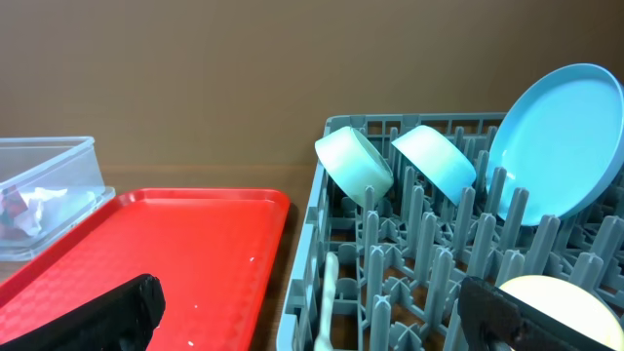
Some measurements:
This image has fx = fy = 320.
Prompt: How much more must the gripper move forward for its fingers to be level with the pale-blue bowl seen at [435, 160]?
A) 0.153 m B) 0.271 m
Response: B

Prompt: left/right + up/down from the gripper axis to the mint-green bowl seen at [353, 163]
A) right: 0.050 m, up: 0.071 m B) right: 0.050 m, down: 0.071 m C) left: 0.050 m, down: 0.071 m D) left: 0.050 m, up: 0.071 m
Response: B

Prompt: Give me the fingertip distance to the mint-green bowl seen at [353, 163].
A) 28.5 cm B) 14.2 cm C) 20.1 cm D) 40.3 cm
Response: A

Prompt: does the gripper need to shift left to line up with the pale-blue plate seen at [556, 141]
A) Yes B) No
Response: B

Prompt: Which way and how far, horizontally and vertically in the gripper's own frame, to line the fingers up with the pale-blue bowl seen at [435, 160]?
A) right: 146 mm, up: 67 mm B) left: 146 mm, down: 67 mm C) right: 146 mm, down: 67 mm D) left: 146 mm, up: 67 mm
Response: C

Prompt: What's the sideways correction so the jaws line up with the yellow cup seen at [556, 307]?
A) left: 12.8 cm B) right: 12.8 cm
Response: B

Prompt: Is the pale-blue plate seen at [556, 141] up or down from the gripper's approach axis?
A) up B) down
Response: B

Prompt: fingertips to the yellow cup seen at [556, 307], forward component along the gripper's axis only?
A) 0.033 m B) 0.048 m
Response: B

